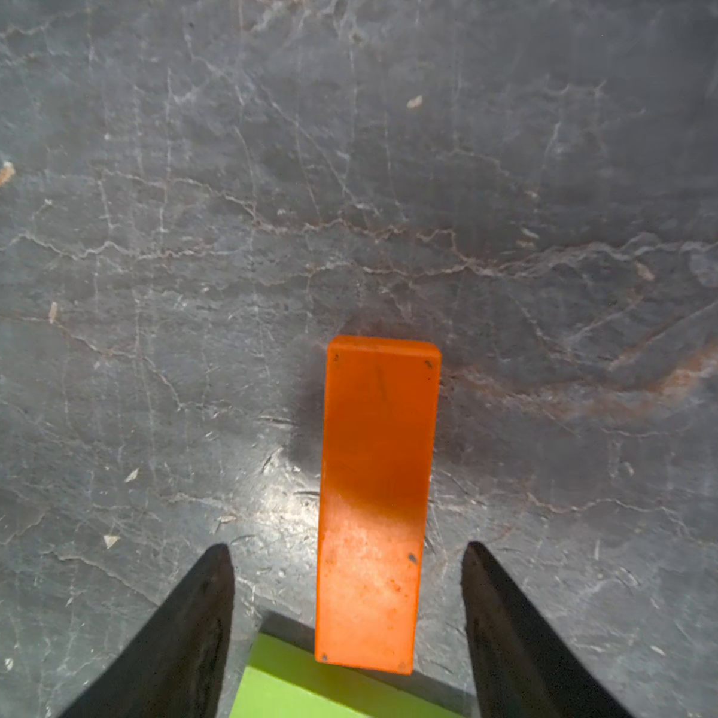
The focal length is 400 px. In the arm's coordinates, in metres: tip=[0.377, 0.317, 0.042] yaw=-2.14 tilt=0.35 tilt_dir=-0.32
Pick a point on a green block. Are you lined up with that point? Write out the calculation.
Green block: at (292, 686)
Going straight down, the gripper lands at: (355, 547)
Offset right in the picture ≈ -0.020 m
Offset up in the picture ≈ -0.048 m
Picture right, in the arm's axes = (cos(yaw), sin(yaw)) = (cos(-2.14), sin(-2.14)) = (-0.539, -0.842)
Picture up, in the arm's axes = (-sin(yaw), cos(yaw)) = (0.842, -0.539)
Move = offset right × picture right + offset up × picture up = -0.020 × (-0.539, -0.842) + (-0.048) × (0.842, -0.539) = (-0.030, 0.043) m
Target = tip + move = (0.377, 0.317) + (-0.030, 0.043) = (0.347, 0.360) m
Length of the move = √((-0.030)² + 0.043²) = 0.052 m
Lined up (within 0.02 m)? 0.052 ≥ 0.02, so no
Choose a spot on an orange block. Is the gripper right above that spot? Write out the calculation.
Orange block: at (380, 372)
Going straight down, the gripper lands at: (355, 547)
Offset right in the picture ≈ 0.006 m
Offset up in the picture ≈ 0.044 m
Picture right, in the arm's axes = (cos(yaw), sin(yaw)) = (cos(-2.14), sin(-2.14)) = (-0.539, -0.842)
Picture up, in the arm's axes = (-sin(yaw), cos(yaw)) = (0.842, -0.539)
Move = offset right × picture right + offset up × picture up = 0.006 × (-0.539, -0.842) + 0.044 × (0.842, -0.539) = (0.034, -0.029) m
Target = tip + move = (0.377, 0.317) + (0.034, -0.029) = (0.411, 0.288) m
Length of the move = √(0.034² + (-0.029)²) = 0.045 m
Lined up (within 0.02 m)? 0.045 ≥ 0.02, so no
